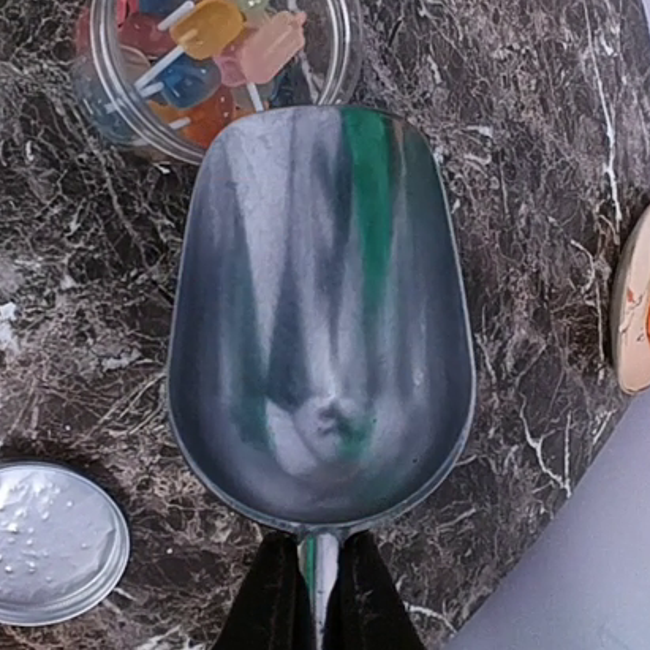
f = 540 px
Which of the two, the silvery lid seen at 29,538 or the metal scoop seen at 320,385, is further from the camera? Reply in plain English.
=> Of the silvery lid seen at 29,538 and the metal scoop seen at 320,385, the camera is farther from the silvery lid.
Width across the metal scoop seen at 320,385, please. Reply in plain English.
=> A grasp on the metal scoop seen at 320,385 requires a jaw opening of about 5.7 cm.
